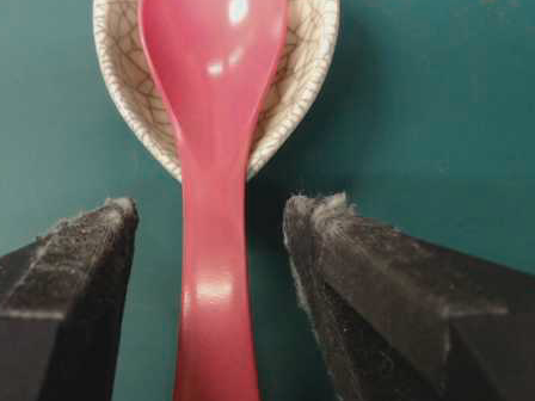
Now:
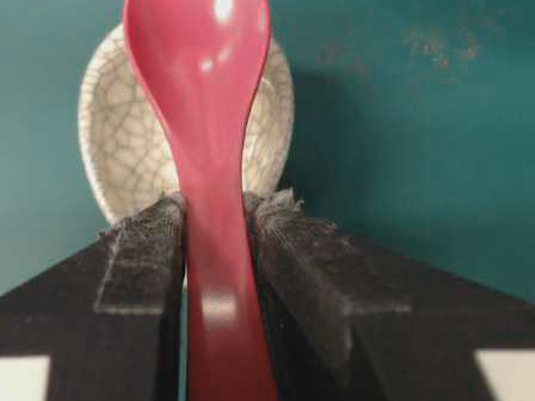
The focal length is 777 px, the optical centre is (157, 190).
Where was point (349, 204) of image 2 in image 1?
[385, 135]
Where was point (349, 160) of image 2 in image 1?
[386, 89]
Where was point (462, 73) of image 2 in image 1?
[510, 8]
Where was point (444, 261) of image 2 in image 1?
[489, 201]
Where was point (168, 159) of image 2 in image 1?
hidden
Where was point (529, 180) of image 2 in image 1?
out of view
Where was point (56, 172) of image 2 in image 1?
[58, 80]
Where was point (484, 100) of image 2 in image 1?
[533, 38]
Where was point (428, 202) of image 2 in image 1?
[472, 138]
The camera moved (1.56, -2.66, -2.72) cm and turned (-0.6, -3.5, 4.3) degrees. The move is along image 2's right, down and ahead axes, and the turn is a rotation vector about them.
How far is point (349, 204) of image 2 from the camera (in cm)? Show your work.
Same point in image 1: (385, 135)
Lens distortion: small
Corrected for the turn = (385, 135) rotated by (0.6, 3.5, -4.3) degrees = (433, 107)
Parallax in y = 107 − 204 = -97 px
Pixels from centre = 107 − 190 = -83 px
Depth = (focal length × move down − pixels from centre × move ahead) ÷ parallax = (777 × (-2.66) − (-83) × (-2.72)) ÷ (-97) = (-2066.82 − 225.76) ÷ (-97) = -2292.58 ÷ (-97) = 23.6 cm
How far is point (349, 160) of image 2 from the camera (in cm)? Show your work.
Same point in image 1: (386, 89)
Lens distortion: small
Corrected for the turn = (386, 89) rotated by (0.6, 3.5, -4.3) degrees = (430, 60)
Parallax in y = 60 − 160 = -100 px
Pixels from centre = 60 − 190 = -130 px
Depth = (focal length × move down − pixels from centre × move ahead) ÷ parallax = (777 × (-2.66) − (-130) × (-2.72)) ÷ (-100) = (-2066.82 − 353.6) ÷ (-100) = -2420.42 ÷ (-100) = 24.2 cm
